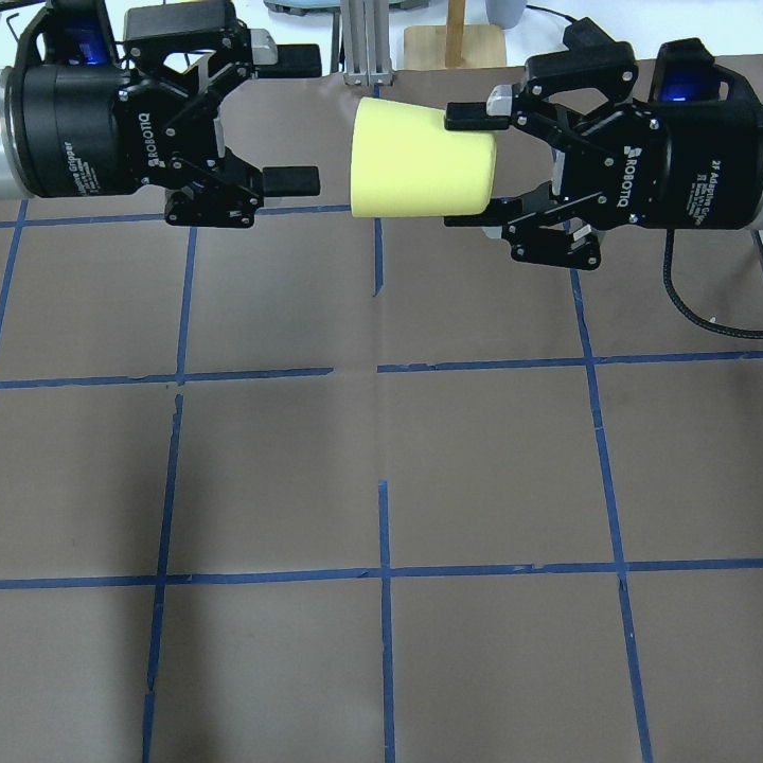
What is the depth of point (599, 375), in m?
0.865
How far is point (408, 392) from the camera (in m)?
0.869
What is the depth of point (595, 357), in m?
0.875
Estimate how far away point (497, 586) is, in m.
0.772
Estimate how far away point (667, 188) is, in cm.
41.0
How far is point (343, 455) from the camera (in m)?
0.840
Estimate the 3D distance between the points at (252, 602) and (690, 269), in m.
0.651
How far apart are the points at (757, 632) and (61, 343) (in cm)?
84.7
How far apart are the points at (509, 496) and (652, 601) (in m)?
0.177
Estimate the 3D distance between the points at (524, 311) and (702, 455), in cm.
26.0
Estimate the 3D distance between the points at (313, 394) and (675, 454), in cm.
41.4
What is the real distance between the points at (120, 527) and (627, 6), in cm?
111.9
